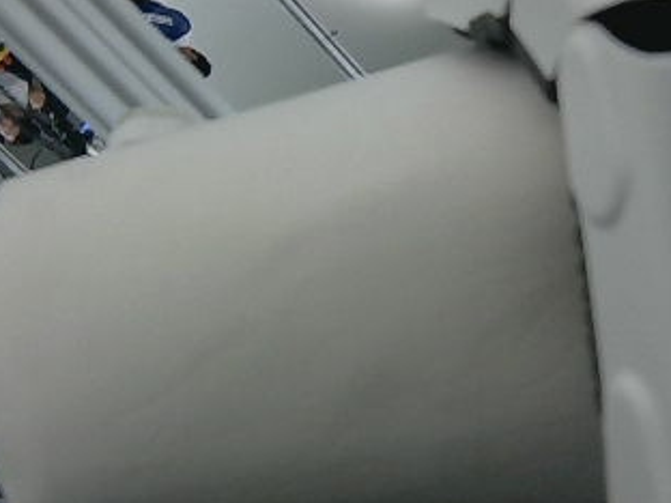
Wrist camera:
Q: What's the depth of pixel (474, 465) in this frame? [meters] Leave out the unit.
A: 0.110
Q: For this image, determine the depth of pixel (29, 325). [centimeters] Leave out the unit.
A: 11.8
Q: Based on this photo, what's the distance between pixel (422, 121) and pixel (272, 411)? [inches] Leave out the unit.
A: 1.4
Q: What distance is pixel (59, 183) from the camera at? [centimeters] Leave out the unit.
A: 12.8
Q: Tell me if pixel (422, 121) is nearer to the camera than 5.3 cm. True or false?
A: false
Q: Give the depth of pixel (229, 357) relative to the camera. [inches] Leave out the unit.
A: 4.4
